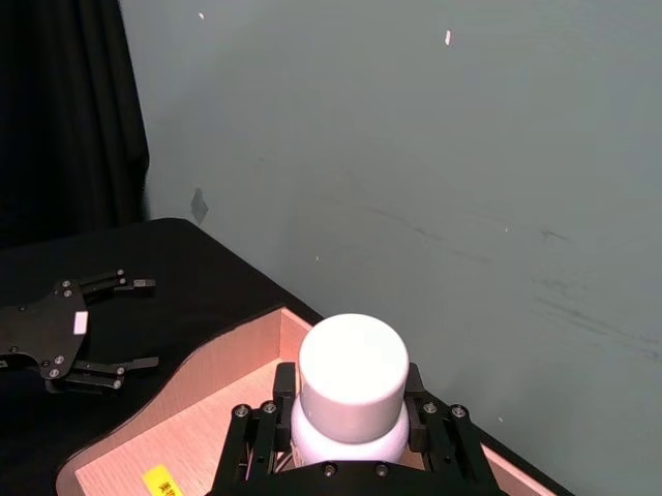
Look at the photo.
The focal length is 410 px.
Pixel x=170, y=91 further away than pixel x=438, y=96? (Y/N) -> Y
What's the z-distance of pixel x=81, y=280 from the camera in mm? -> 345
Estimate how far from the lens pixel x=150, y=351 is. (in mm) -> 490
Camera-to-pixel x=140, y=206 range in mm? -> 1015
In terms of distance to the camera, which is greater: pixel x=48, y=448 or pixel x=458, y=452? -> pixel x=48, y=448
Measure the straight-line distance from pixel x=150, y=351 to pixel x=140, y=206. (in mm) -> 628
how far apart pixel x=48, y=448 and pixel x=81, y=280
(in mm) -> 161
